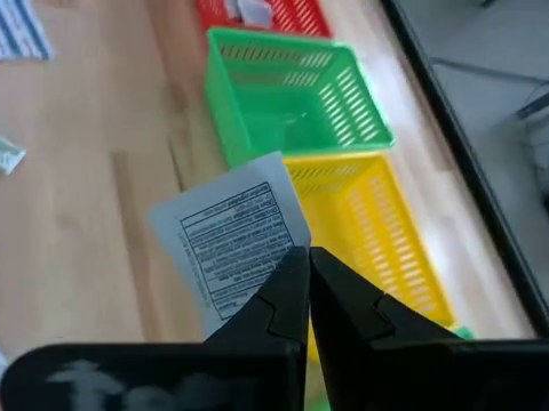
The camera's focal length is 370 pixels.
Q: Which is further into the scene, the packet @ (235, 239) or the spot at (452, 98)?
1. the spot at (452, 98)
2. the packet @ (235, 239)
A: 1
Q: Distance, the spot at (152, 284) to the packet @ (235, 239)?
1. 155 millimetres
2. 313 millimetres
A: 1
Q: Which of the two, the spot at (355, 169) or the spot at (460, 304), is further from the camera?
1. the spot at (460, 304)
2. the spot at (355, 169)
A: 1
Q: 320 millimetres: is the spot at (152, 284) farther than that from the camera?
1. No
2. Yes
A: 1
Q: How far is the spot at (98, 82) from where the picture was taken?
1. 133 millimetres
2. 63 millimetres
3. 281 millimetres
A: 3
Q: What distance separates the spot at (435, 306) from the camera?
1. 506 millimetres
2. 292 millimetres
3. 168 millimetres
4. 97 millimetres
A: 2
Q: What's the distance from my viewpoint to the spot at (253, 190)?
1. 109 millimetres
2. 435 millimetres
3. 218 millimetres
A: 1
